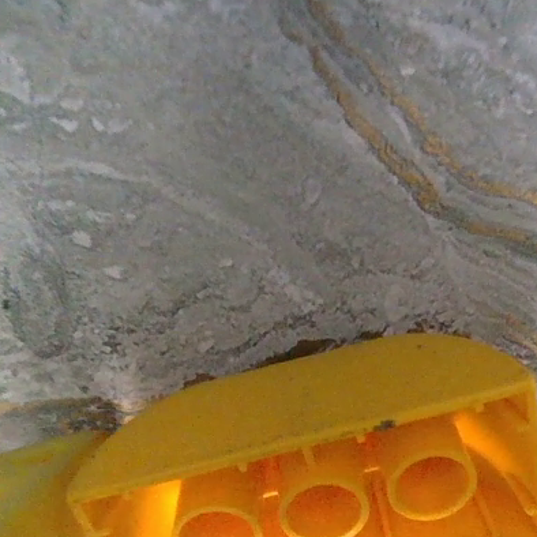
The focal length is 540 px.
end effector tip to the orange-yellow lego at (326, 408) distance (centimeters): 2.3
